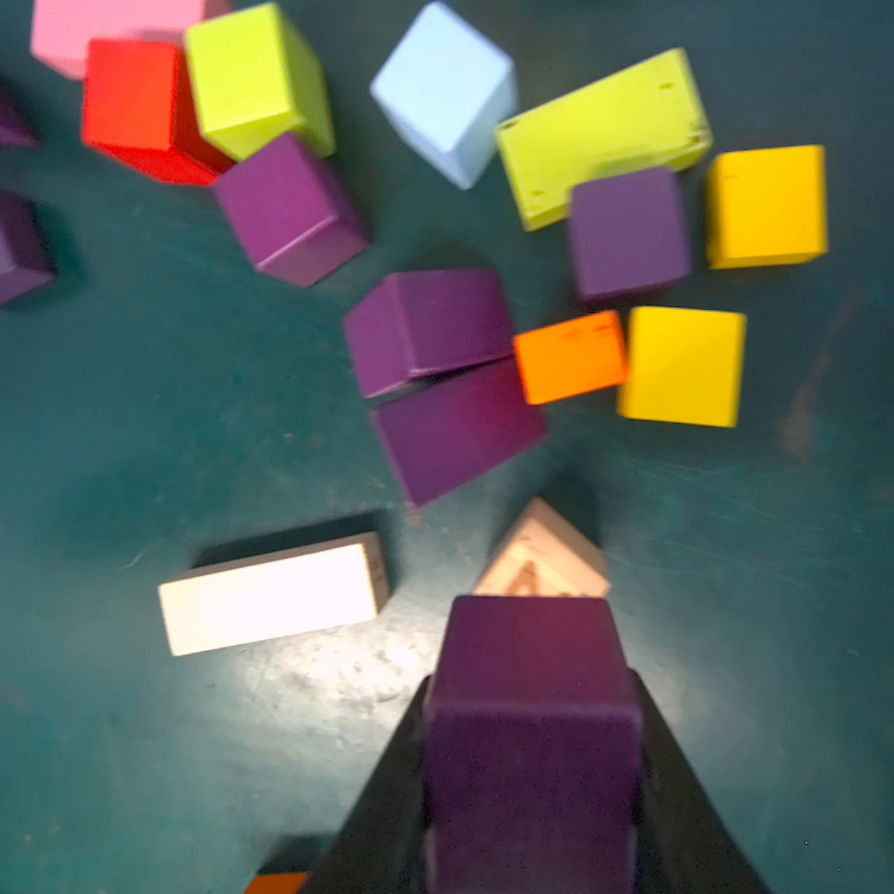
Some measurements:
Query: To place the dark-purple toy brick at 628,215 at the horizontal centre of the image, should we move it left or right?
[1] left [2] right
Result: 1
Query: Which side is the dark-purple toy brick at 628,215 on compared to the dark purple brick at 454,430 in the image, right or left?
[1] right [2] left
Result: 1
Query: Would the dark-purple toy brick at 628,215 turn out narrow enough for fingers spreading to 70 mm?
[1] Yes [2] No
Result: 1
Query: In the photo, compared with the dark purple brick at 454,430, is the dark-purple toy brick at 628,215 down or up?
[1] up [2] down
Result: 1
